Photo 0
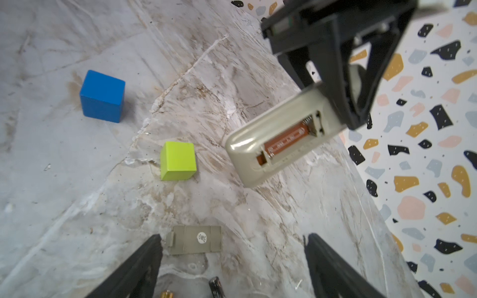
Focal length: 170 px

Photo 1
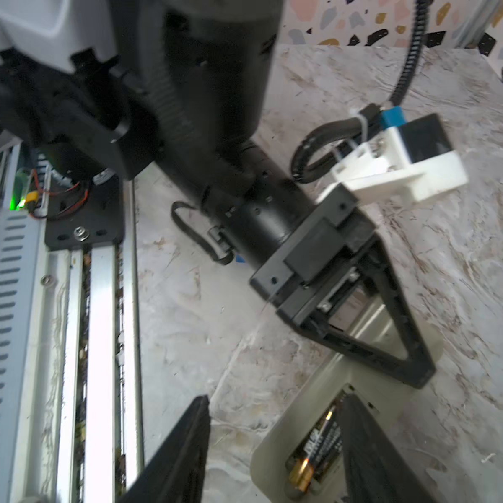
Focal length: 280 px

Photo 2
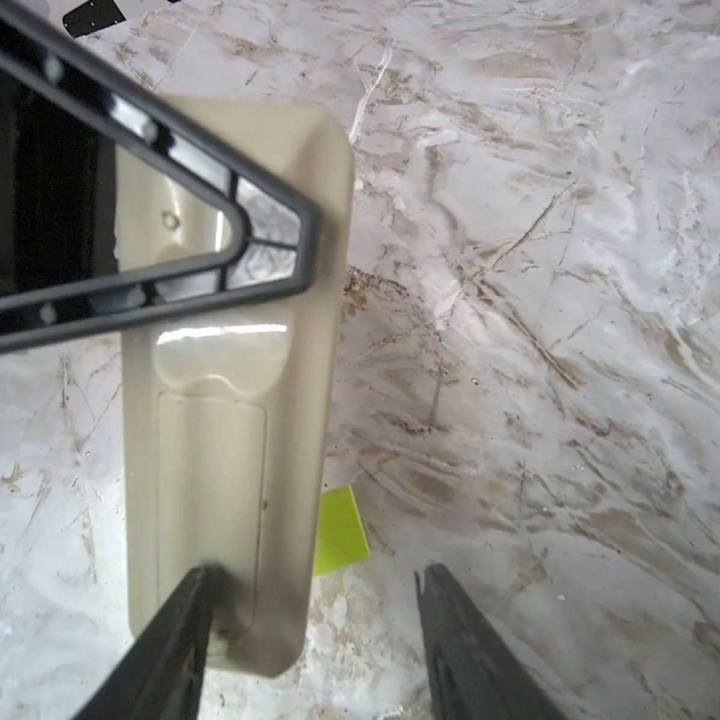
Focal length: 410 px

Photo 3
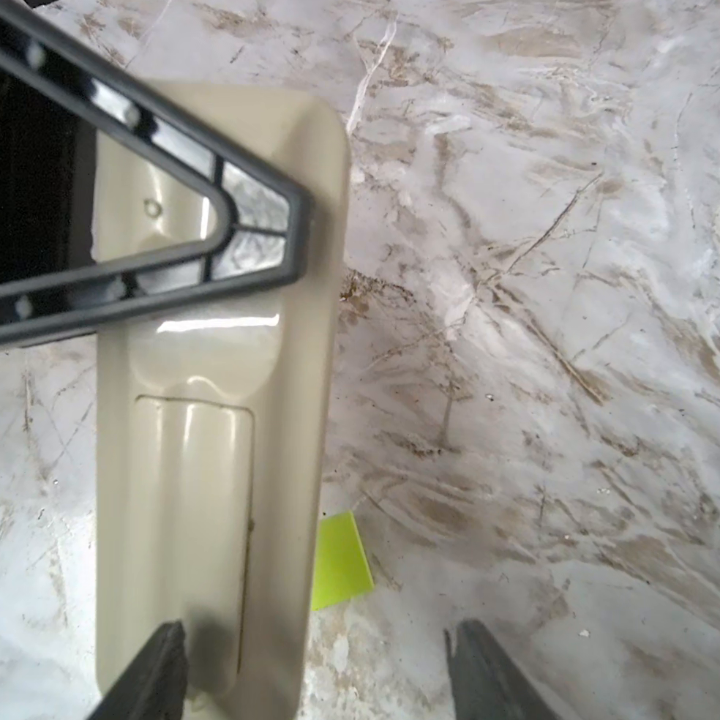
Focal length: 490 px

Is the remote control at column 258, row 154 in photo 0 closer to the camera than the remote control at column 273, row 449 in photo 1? yes
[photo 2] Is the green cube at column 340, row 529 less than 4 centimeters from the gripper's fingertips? no
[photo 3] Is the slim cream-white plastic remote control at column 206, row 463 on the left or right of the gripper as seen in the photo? left
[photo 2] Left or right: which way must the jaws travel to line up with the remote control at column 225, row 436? left
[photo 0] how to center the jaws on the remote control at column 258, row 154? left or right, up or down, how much right by 1.9 centimeters, up by 2.4 centimeters
